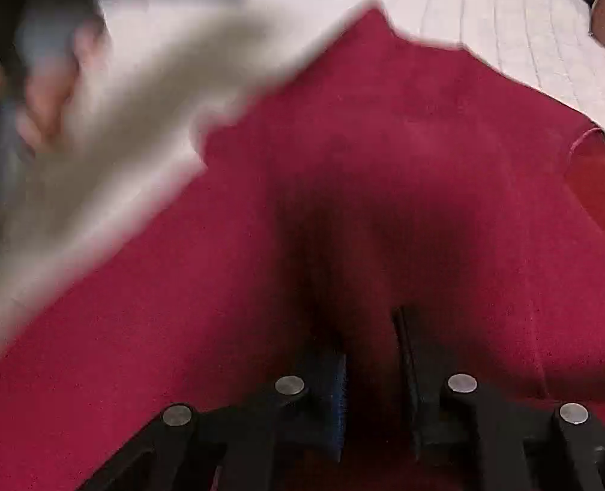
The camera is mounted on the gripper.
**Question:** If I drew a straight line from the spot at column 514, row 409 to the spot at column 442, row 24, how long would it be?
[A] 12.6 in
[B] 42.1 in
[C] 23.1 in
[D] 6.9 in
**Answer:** A

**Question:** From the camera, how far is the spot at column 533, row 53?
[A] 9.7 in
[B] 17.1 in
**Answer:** A

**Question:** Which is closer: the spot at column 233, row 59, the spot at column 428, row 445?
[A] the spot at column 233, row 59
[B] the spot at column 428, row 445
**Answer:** B

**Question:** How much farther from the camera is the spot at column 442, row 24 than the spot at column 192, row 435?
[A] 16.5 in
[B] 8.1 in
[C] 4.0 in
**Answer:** B

